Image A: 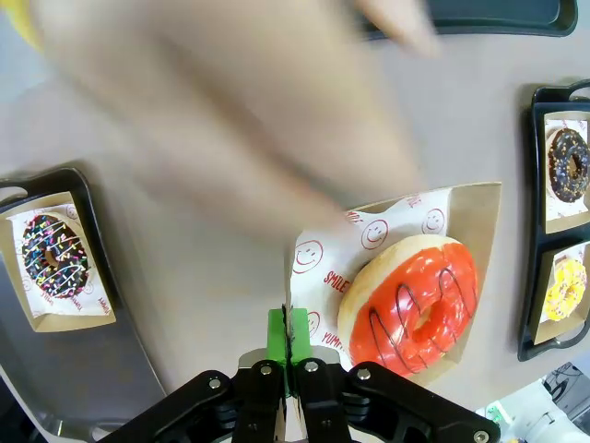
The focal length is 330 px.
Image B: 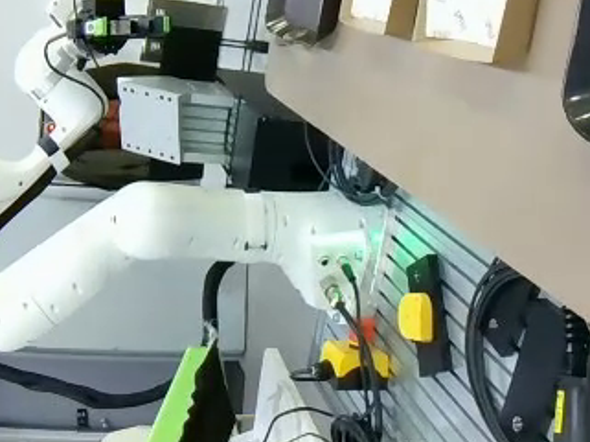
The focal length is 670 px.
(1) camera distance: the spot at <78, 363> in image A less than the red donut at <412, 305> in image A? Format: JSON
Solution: {"answer": false}
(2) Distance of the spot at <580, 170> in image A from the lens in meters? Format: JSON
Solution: {"answer_m": 0.31}
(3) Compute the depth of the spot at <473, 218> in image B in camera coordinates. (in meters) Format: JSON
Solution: {"answer_m": 0.50}
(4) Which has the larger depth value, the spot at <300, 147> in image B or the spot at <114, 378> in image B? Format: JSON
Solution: {"answer": "spot at <114, 378> in image B"}
